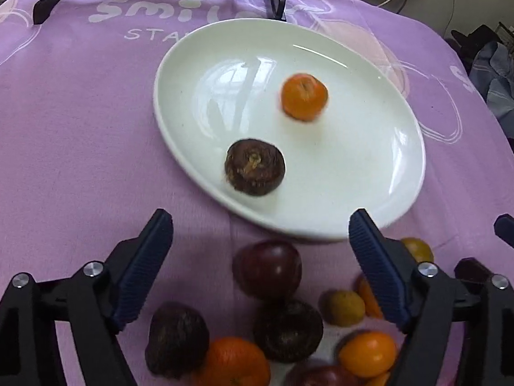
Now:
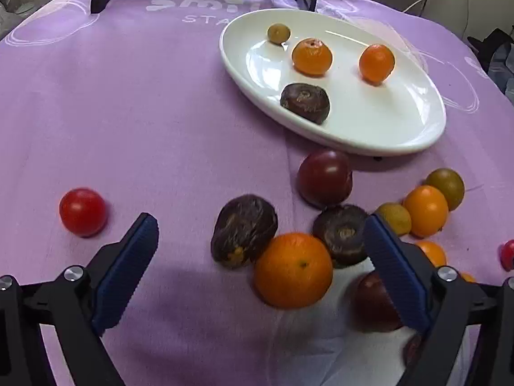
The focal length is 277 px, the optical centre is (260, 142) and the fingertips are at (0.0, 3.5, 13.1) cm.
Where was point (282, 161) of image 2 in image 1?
[224, 241]
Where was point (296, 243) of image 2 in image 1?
[231, 357]
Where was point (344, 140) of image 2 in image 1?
[292, 234]
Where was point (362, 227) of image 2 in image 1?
[307, 326]
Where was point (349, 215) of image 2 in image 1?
[293, 315]
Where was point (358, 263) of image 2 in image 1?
[302, 360]
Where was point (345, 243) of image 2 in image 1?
[286, 346]
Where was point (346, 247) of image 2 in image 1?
[287, 351]
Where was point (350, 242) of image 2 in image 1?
[291, 345]
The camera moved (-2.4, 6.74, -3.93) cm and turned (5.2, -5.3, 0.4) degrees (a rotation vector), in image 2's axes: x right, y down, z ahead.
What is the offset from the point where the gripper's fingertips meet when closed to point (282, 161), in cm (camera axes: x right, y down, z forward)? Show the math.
Match in image 1: (224, 241)
Lens distortion: small
With the camera's turn undone = (224, 241) rotated by (-5.2, 5.3, -0.4) degrees = (250, 270)
Parallax in y = 270 - 161 = 109 px
Pixels from centre = 270 - 142 = 128 px
Depth = (focal length * move down - pixels from centre * move ahead) / parallax = (277 * 6.74 - 128 * (-3.93)) / 109 = (1866.98 - (-503.04)) / 109 = 2370.02 / 109 = 21.7 cm
Right of the camera = (x - centre x) * depth / focal length = (282 - 260) * 21.7 / 277 = 1.7 cm
Down from the camera = (y - centre y) * depth / focal length = (161 - 142) * 21.7 / 277 = 1.5 cm
Offset = (right, down, depth) - fingertips = (1.7, 1.5, 21.7) - (0.0, 3.5, 13.1) = (1.7, -2.0, 8.6) cm
Between the fingers? no
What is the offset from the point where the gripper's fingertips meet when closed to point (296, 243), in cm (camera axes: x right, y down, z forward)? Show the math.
Match in image 1: (231, 357)
Lens distortion: too large to triangulate
Estimated depth ≈ 13.7 cm
Right of the camera ≈ 1.9 cm
Down from the camera ≈ 5.3 cm
Offset = (right, down, depth) - fingertips = (1.9, 5.3, 13.7) - (0.0, 3.5, 13.1) = (1.9, 1.8, 0.6) cm
Between the fingers? no
